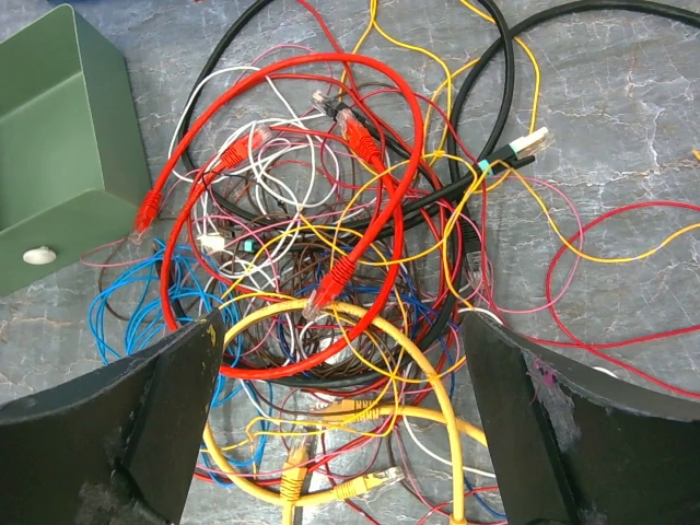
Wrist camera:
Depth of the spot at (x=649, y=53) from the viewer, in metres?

That's 0.278 m.

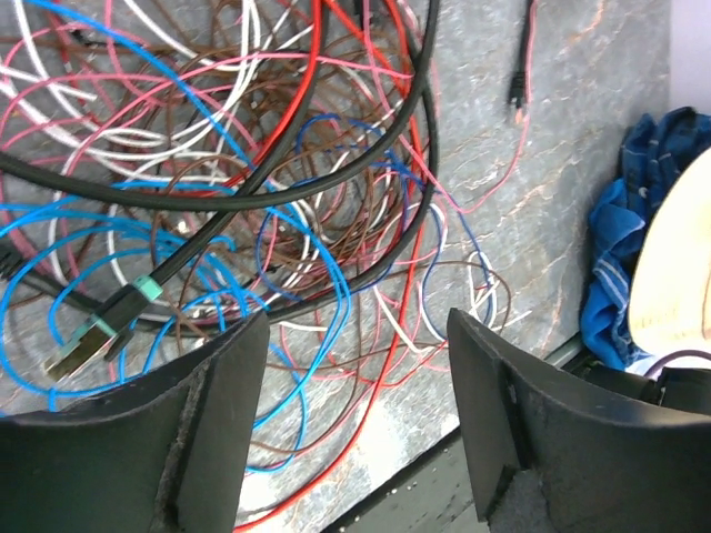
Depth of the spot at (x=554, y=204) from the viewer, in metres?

That's 0.387 m.

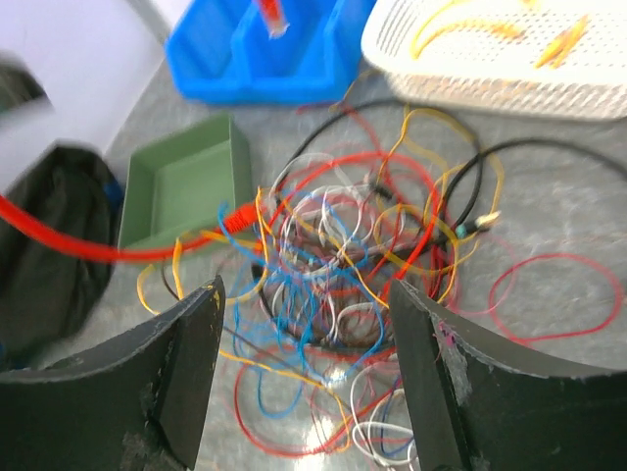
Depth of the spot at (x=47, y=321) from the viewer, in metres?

That's 0.527 m.

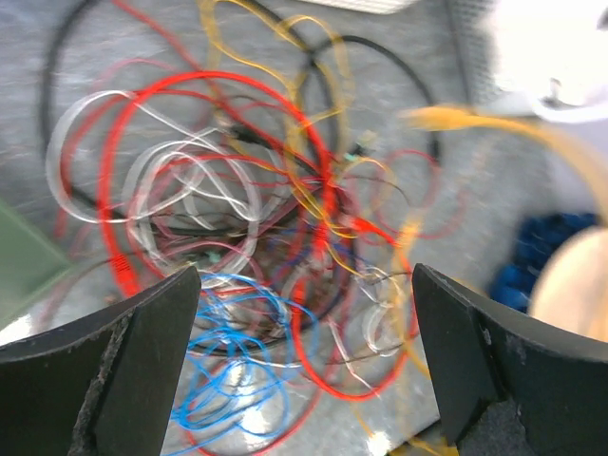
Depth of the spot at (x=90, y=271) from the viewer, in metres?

That's 0.290 m.

